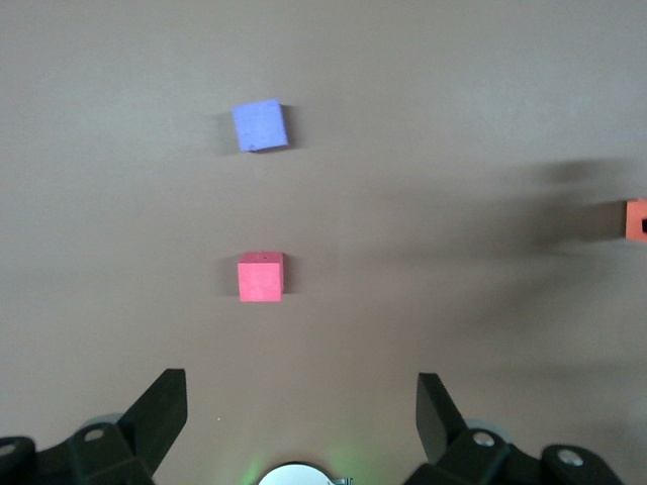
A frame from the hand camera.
the pinkish-red cube at <259, 268> depth along approach from fingertips - 15.9 in.
the purple cube at <259, 123> depth (from camera) - 20.4 in.
hand lateral shift for the purple cube at <259, 123> - 3.1 in left.
in-hand camera vertical offset from the tool axis to the purple cube at <259, 123> - 7.6 in up.
the pinkish-red cube at <259, 268> offset from gripper (L/R) - 3.5 in left.
